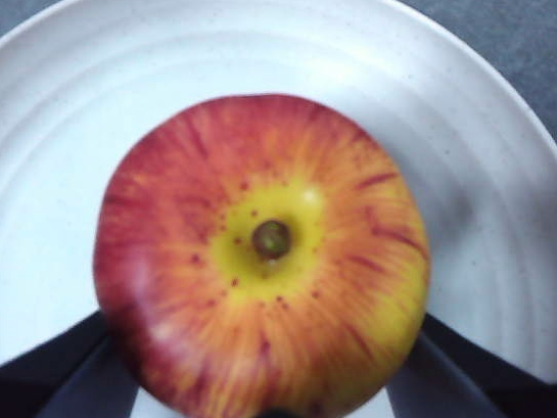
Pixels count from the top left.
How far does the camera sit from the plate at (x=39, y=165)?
Around 5.7 inches
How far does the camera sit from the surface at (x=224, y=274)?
Around 3.2 inches
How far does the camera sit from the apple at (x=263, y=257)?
Around 3.3 inches
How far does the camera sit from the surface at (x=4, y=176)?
Around 5.6 inches
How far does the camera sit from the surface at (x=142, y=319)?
Around 3.2 inches
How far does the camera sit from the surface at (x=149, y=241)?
Around 3.3 inches
